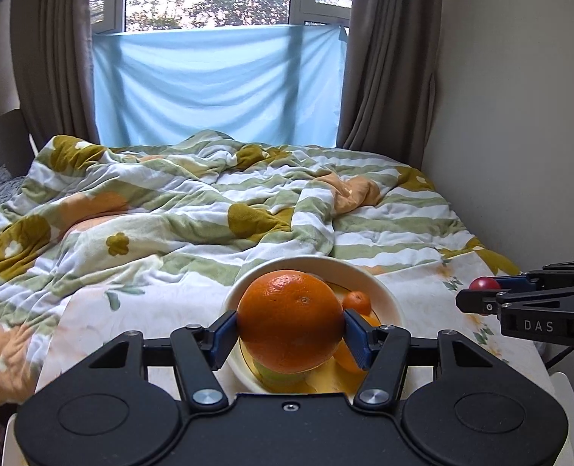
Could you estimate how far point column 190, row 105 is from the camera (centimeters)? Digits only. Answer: 125.1
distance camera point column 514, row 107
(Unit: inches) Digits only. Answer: 25.2
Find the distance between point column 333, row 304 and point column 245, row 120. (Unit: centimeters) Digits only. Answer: 137.2
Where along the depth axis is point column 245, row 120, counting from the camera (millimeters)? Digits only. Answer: 1338
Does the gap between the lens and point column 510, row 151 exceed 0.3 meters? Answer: Yes
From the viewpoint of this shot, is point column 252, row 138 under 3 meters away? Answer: Yes
